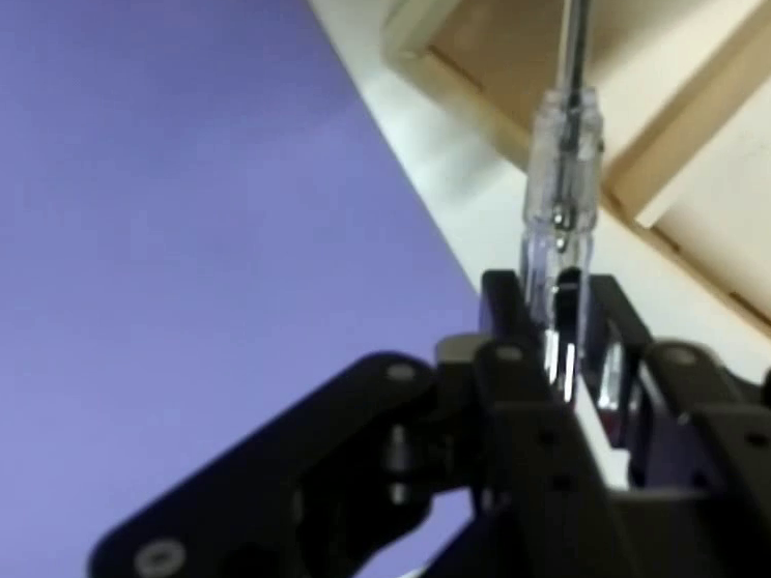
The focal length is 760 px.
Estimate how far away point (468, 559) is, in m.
0.086
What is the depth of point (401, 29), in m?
0.201
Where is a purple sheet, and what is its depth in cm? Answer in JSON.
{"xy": [92, 231], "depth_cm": 22.4}
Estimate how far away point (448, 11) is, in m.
0.201
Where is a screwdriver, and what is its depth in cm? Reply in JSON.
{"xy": [562, 195], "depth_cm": 16.4}
